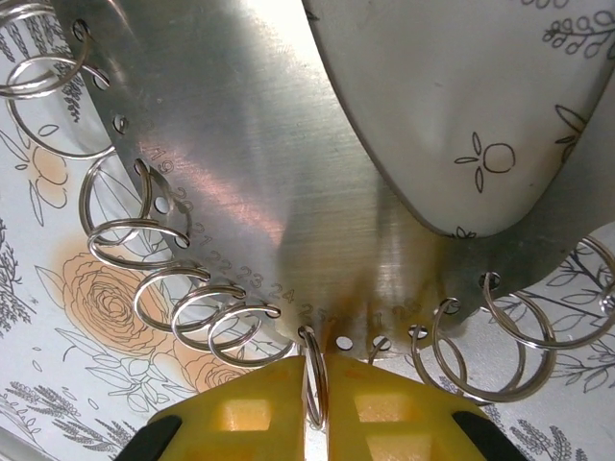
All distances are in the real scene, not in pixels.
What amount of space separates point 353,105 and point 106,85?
0.174 ft

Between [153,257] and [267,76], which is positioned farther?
[153,257]

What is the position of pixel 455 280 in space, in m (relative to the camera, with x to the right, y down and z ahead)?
(0.031, 0.011, 0.080)

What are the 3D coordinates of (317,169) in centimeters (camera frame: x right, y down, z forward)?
(0.1, -1.2, 7.7)

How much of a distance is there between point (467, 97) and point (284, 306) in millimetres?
62

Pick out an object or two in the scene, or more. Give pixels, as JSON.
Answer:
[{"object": "keyring", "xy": [314, 379]}]

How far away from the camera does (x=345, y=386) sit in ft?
0.238

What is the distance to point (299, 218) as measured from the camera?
0.083 m

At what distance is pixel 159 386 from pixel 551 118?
0.428ft

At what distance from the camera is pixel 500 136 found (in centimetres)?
6.7

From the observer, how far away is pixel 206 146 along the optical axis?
8.0 centimetres

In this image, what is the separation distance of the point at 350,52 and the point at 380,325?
0.198 feet

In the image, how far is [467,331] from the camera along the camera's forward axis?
0.280ft

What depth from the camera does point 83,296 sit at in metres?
0.114

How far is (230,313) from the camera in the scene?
3.80 inches

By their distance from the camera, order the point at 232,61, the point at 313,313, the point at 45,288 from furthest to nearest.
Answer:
the point at 45,288
the point at 313,313
the point at 232,61

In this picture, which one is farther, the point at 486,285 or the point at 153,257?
the point at 153,257

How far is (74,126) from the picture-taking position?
89 millimetres
